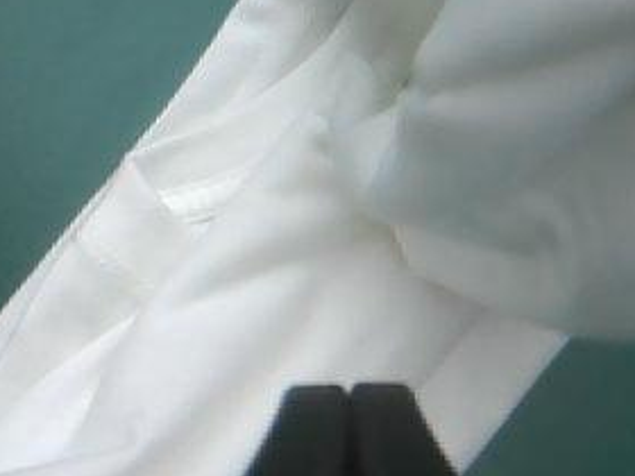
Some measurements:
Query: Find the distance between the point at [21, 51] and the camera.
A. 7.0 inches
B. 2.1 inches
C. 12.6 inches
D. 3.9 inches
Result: C
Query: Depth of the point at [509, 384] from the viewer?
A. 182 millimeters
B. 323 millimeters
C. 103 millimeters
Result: B
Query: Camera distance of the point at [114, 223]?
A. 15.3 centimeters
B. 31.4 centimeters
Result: B
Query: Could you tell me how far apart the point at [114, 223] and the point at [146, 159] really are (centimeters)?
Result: 2.0 centimeters
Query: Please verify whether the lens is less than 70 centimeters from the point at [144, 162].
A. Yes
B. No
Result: A
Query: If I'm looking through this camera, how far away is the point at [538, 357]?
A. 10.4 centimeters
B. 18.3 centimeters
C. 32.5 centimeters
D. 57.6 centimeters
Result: C
